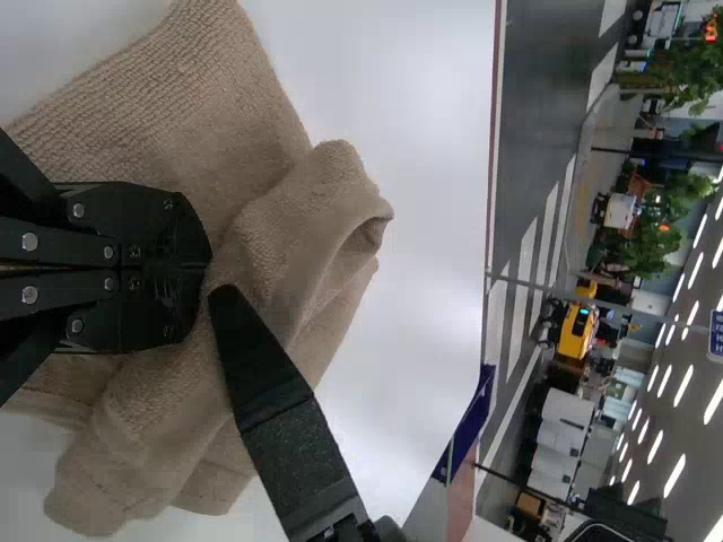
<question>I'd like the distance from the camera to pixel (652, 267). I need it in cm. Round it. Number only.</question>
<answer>974</answer>
